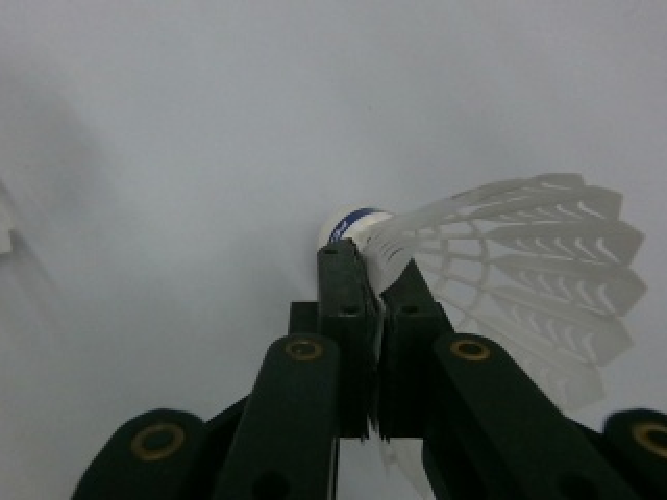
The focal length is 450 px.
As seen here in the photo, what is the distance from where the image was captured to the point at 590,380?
0.115 meters

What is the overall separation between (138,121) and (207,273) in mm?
55

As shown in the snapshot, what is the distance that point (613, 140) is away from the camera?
0.618 feet

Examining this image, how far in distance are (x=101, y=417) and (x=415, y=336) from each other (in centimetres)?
9.9

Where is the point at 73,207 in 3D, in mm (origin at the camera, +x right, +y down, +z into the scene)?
(-79, -13, 136)

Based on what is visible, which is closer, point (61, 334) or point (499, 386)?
point (499, 386)

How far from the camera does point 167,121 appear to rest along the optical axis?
0.487ft

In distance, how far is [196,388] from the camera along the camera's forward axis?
132 millimetres

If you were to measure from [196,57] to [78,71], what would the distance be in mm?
39

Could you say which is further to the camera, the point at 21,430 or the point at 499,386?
the point at 21,430

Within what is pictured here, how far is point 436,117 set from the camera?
0.172 metres

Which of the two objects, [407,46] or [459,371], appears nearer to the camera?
[459,371]

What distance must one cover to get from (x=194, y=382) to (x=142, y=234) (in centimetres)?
4.8

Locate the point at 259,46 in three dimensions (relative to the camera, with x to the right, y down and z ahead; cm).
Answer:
(-2.7, -7.3, 16.2)

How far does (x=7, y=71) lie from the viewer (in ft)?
0.461

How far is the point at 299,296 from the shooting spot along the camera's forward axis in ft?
0.476

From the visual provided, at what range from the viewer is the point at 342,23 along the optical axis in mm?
172
